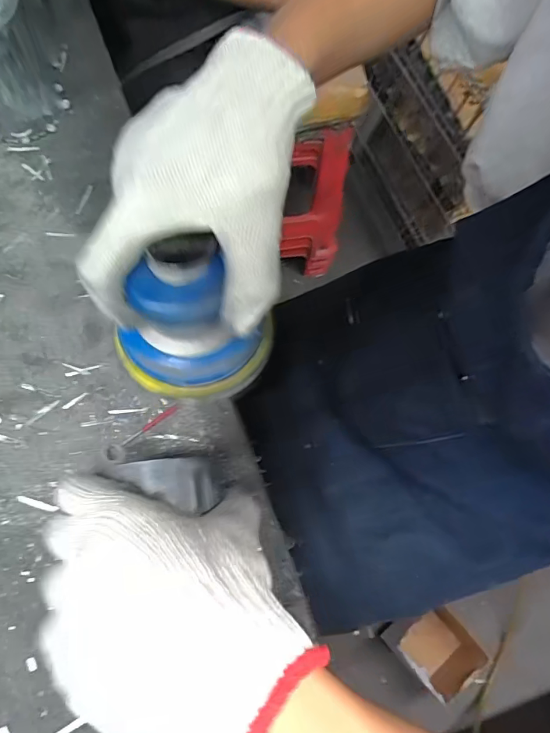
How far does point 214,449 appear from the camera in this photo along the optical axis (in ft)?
1.198

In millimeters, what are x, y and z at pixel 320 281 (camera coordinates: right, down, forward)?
(119, -254, 1368)

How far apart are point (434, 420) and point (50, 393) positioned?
0.347 metres

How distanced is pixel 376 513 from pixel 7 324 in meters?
0.394

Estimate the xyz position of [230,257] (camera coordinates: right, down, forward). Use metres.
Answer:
(-0.025, -0.056, 0.227)

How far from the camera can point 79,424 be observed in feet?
1.176

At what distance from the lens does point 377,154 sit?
4.392ft

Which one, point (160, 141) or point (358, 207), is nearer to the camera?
point (160, 141)

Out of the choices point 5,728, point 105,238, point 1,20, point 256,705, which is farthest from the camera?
point 1,20

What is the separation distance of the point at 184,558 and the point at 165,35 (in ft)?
2.503

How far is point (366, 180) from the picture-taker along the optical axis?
53.87 inches

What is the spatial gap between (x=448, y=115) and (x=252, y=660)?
1224 millimetres

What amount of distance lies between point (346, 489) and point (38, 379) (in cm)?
31.0

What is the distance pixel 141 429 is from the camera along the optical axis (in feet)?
1.186

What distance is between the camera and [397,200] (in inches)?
54.32

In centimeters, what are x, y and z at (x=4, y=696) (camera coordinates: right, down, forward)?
(-19.4, 23.6, 28.6)

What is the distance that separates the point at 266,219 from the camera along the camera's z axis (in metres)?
0.227

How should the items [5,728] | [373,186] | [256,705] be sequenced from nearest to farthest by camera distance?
1. [256,705]
2. [5,728]
3. [373,186]

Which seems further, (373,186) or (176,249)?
(373,186)

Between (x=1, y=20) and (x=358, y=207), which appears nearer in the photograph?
(x=1, y=20)

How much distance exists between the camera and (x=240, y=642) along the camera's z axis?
172 millimetres

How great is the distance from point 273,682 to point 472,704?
110.6 cm

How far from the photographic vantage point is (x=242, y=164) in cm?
22.4
